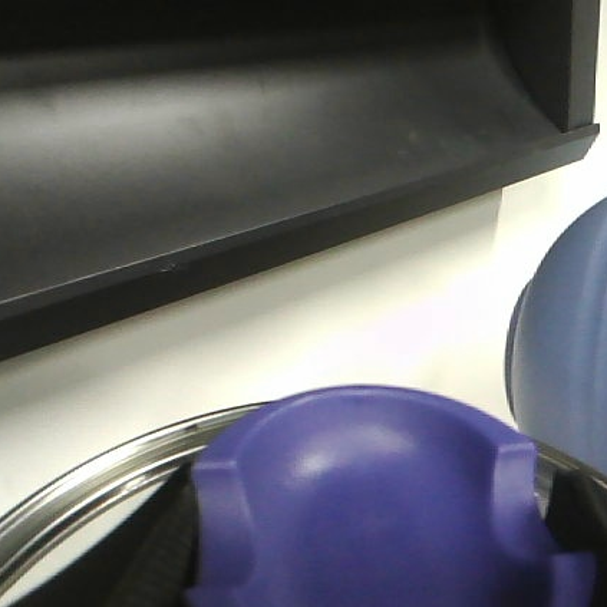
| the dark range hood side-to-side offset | left by 3.9in |
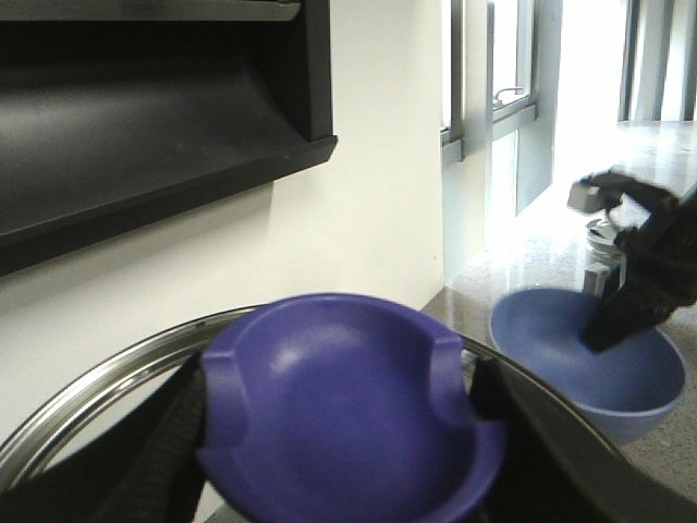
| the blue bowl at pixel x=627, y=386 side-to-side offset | right by 8.8in |
